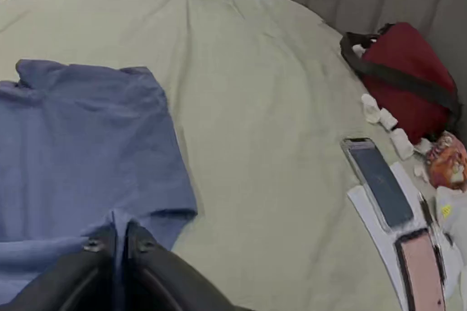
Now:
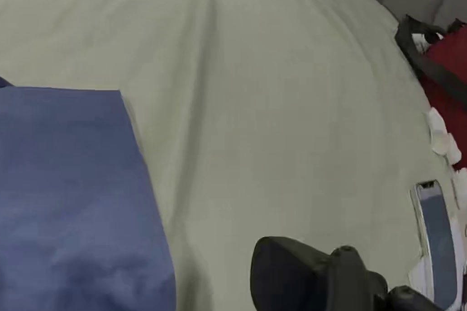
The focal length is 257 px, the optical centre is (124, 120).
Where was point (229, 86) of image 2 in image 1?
[196, 94]
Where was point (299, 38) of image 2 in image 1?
[249, 64]
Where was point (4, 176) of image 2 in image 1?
[68, 142]
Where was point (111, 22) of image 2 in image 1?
[122, 63]
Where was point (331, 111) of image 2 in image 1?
[267, 104]
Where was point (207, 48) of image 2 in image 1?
[183, 75]
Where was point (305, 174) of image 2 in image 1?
[246, 136]
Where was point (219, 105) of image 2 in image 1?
[190, 104]
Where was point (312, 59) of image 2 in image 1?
[257, 76]
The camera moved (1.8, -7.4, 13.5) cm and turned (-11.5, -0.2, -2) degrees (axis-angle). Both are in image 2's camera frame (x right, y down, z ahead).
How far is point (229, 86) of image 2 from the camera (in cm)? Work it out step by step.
Same point in image 1: (196, 94)
Lens distortion: too large to triangulate
Depth by eye ≈ 20.7 cm
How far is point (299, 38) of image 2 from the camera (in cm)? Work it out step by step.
Same point in image 1: (249, 64)
Lens distortion: too large to triangulate
Depth by eye ≈ 25.5 cm
